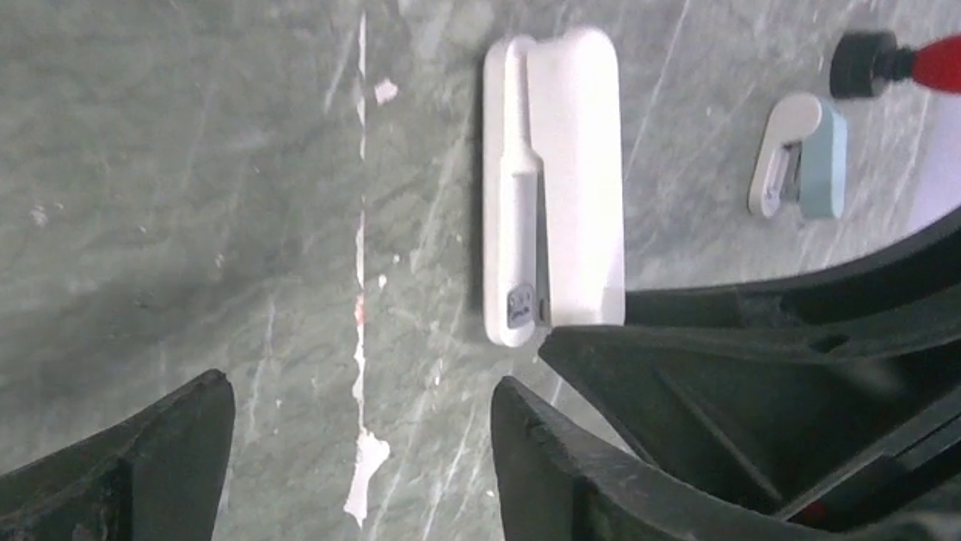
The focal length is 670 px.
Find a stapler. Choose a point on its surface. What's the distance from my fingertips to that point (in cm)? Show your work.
Where the fingertips would meet: at (359, 384), depth: about 14.9 cm
Stapler: at (553, 167), depth: about 21.3 cm
Forward = object depth - fingertip depth = 21.3 - 14.9 = 6.4 cm
Right of the fingertips: about 6.0 cm
Down from the fingertips: about -6.2 cm
Total distance = sqrt(forward^2 + right^2 + down^2) = sqrt(6.4^2 + 6.0^2 + (-6.2)^2) = 10.7 cm
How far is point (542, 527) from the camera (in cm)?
10.1
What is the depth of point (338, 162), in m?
0.201
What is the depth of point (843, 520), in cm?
16.8
